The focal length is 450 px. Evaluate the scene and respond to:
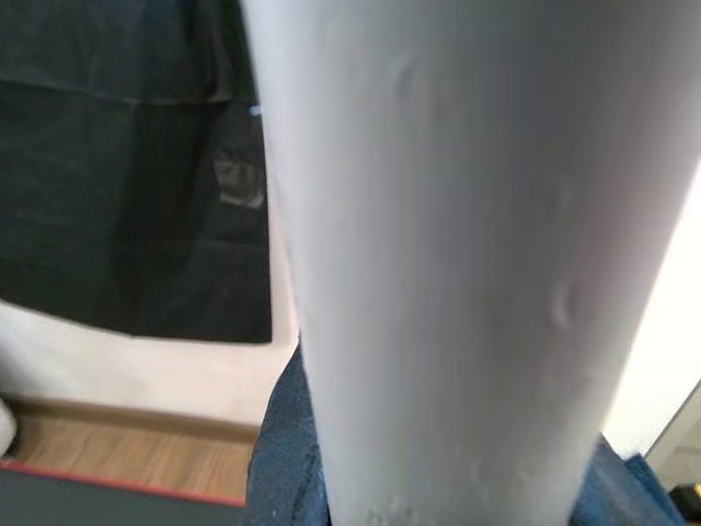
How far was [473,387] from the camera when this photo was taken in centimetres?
6.1

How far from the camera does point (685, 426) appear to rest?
740mm

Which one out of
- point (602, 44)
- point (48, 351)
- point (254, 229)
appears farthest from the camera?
point (48, 351)

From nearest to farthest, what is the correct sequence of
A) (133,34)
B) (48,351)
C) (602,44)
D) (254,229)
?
(602,44) < (133,34) < (254,229) < (48,351)

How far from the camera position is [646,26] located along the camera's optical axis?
0.052m

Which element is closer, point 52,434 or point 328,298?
point 328,298

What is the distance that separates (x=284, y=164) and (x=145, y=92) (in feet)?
1.697

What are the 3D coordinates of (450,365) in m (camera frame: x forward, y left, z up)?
(0.061, -0.013, -0.015)

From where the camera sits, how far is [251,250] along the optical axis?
2.047 feet

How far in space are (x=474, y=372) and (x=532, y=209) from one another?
0.023 meters

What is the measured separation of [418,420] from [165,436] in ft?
3.373

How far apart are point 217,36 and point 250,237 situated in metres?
0.248

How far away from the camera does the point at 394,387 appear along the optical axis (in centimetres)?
6.3

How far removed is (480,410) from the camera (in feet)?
0.204

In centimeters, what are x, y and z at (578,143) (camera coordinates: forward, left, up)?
(5.4, -2.7, 1.4)

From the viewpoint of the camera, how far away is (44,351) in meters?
0.829

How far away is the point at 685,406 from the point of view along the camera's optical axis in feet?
2.355

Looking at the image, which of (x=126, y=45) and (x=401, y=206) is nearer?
(x=401, y=206)

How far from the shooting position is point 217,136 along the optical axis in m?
0.533

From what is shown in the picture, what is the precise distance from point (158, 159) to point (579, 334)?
0.564 m

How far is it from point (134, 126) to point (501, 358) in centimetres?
56.1

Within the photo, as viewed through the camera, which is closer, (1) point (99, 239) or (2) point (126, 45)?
(2) point (126, 45)

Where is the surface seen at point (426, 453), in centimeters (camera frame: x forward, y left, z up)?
(6.5, -1.1, -2.8)
